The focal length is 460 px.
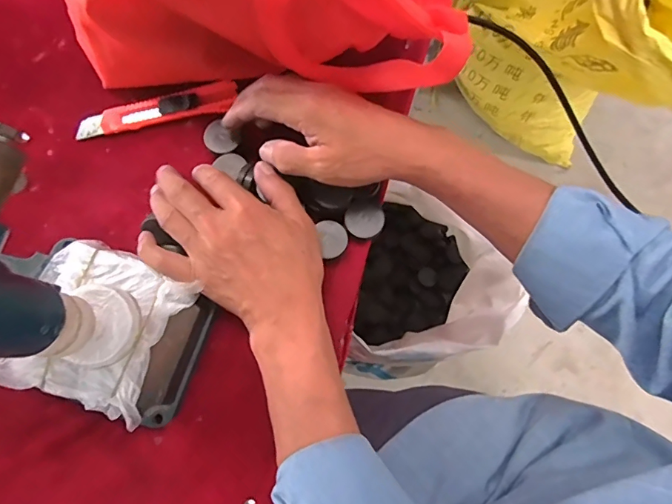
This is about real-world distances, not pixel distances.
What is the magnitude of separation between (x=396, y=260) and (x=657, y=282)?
47.2 cm

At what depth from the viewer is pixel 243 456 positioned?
0.35 meters

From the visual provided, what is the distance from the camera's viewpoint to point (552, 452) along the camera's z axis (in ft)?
1.43

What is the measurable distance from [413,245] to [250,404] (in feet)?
1.51

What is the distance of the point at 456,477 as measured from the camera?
0.43m

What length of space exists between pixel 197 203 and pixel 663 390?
370 mm

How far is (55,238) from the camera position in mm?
393

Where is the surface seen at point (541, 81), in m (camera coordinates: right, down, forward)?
(0.409, -0.340, 0.911)

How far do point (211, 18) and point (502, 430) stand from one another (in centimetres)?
45.1

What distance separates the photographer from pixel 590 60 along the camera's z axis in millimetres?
714

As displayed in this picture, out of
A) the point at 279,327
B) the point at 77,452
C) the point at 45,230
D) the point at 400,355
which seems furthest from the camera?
the point at 400,355

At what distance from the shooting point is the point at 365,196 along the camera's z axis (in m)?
0.39

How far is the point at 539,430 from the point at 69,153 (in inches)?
20.58

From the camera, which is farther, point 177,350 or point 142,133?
point 142,133

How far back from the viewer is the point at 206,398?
0.36m

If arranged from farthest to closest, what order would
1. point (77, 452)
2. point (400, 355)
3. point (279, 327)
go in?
1. point (400, 355)
2. point (77, 452)
3. point (279, 327)

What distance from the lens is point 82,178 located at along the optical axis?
0.41 meters

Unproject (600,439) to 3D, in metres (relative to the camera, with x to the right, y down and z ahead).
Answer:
(0.255, 0.181, 0.440)

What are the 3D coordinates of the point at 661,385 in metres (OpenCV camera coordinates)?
(0.237, 0.097, 0.332)

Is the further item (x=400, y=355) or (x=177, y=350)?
(x=400, y=355)

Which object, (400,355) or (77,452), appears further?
(400,355)

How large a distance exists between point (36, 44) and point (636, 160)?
1225 millimetres

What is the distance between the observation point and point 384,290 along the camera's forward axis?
75.1 cm
